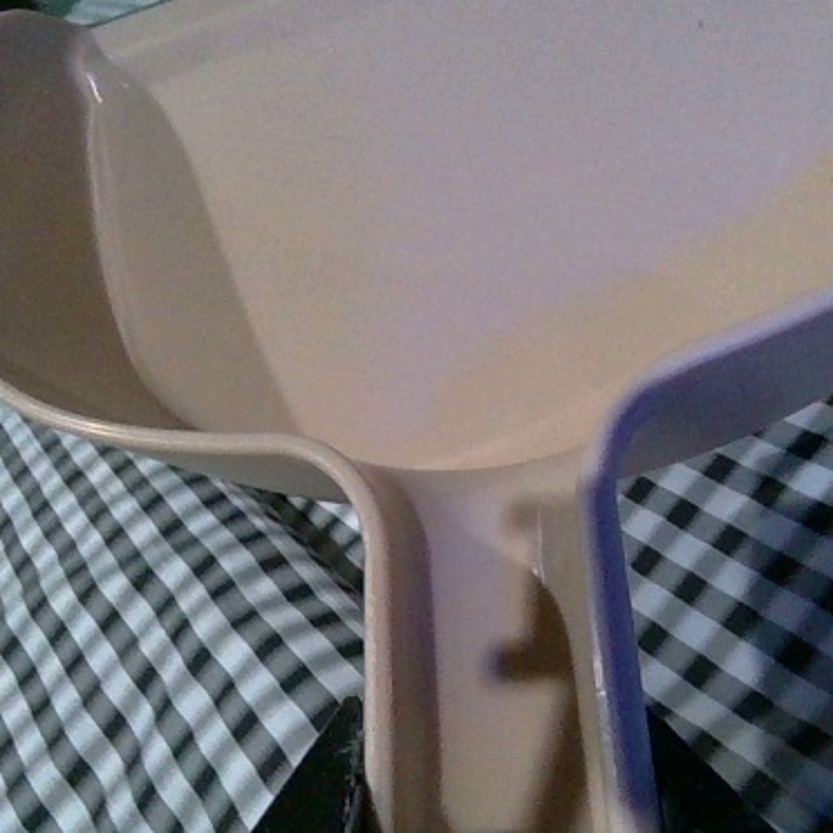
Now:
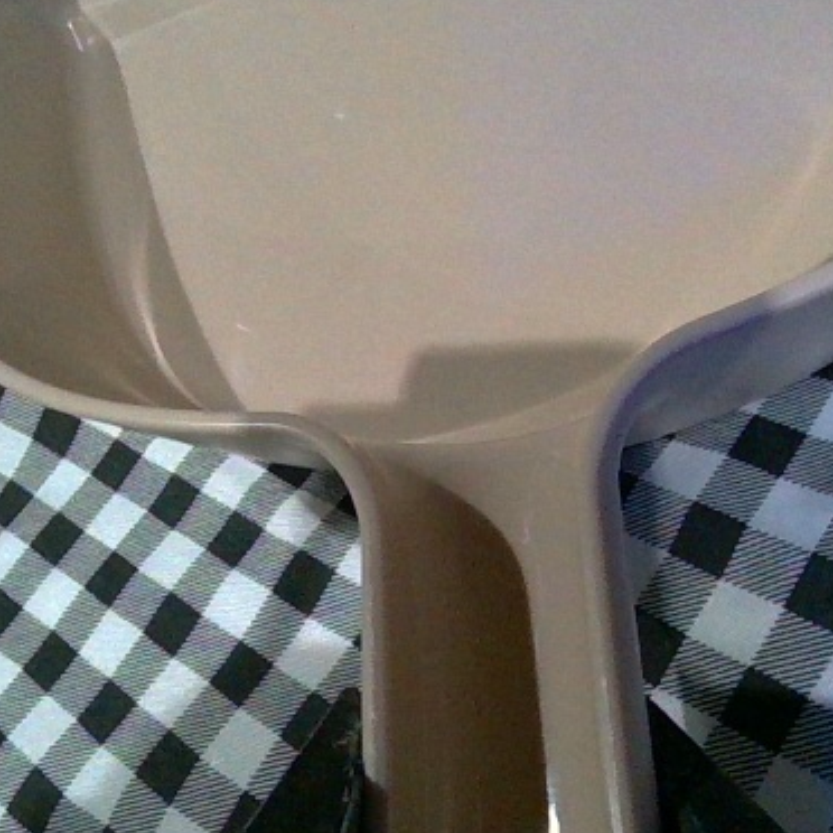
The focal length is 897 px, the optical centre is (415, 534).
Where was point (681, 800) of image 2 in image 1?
on the gripper
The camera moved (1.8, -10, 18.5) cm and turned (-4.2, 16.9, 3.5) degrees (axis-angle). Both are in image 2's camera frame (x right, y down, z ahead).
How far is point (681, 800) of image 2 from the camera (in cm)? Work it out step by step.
Same point in image 1: it moves with the camera, so can't triangulate
Depth ≈ 8.0 cm
